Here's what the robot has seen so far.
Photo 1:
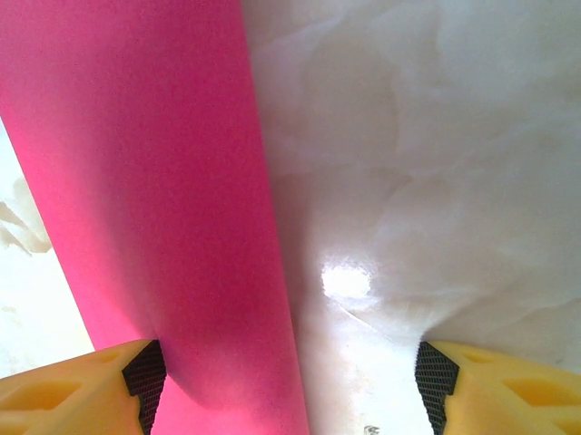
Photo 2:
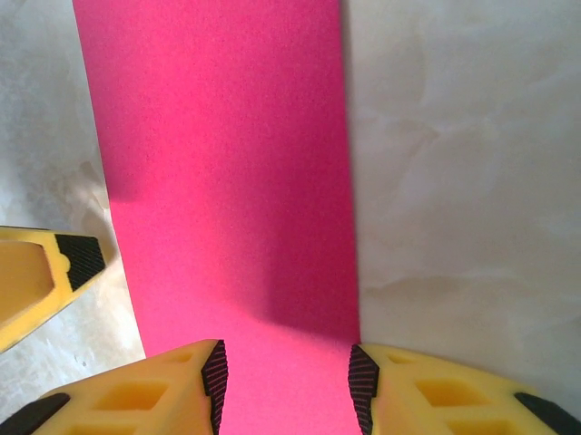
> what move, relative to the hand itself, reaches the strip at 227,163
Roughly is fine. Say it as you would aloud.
Left: two centimetres / up: four centimetres / forward: three centimetres.
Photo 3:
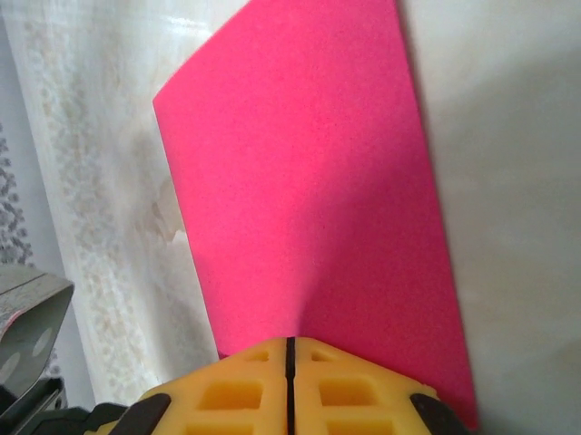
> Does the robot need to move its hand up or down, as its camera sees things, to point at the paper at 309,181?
Up.
